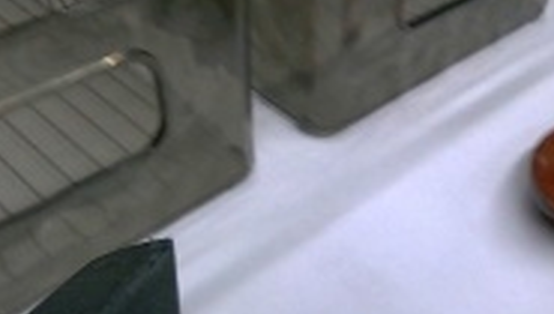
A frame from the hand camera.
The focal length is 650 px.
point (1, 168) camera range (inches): 8.8
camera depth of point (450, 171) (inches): 8.8
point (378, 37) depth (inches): 8.7
